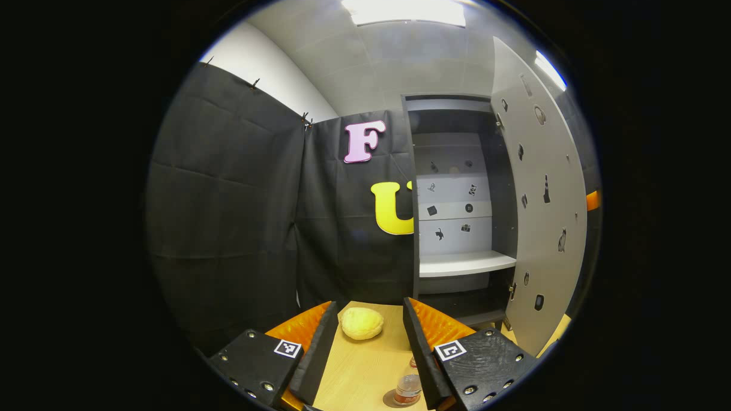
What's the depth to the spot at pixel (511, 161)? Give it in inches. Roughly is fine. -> 18
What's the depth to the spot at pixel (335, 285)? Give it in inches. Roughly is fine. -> 40
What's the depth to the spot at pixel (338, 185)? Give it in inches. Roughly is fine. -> 44
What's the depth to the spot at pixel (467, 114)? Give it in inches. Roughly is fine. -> 21
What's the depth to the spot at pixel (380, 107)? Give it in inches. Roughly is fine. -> 108
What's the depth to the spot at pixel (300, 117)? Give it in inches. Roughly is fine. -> 54
